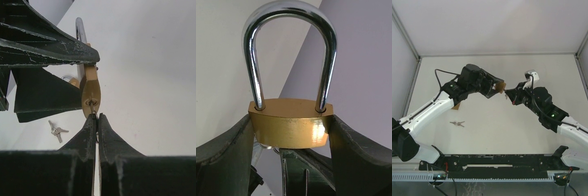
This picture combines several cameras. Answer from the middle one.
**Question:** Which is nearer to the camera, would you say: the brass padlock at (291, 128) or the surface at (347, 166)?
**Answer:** surface at (347, 166)

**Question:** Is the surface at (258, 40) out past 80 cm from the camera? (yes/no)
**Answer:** no

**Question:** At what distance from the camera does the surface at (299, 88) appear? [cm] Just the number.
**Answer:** 77.1

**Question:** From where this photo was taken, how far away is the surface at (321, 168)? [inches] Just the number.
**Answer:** 7.4

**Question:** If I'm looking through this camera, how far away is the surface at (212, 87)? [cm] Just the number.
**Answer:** 41.7

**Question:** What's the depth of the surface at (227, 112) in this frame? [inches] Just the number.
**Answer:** 19.9

